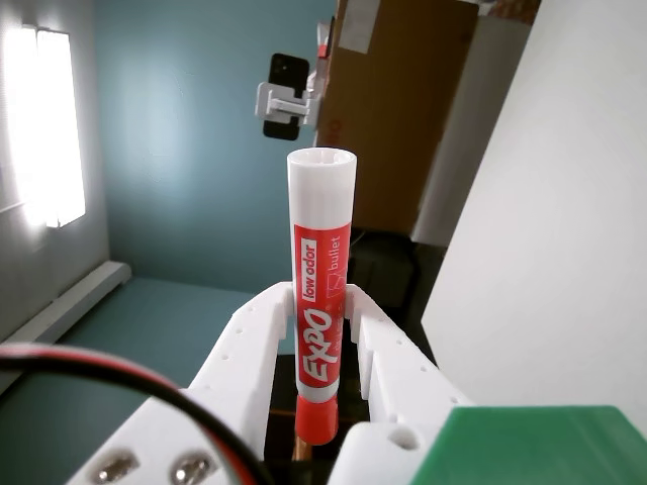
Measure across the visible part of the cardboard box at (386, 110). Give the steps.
Actual size: about 23.7 cm
Endpoints: (323, 99), (444, 120)
Size in pixels = sqrt((444 - 323)^2 + (120 - 99)^2) = 123 px
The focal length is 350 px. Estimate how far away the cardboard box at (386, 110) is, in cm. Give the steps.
Depth = focal length * actual size / size in pixels = 350 * 23.7 / 123 = 67.4 cm
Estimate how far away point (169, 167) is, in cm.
332.7
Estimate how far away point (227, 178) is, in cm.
335.4
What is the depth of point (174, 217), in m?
3.500
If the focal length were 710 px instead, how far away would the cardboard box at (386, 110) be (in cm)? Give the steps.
Depth = focal length * actual size / size in pixels = 710 * 23.7 / 123 = 136.8 cm
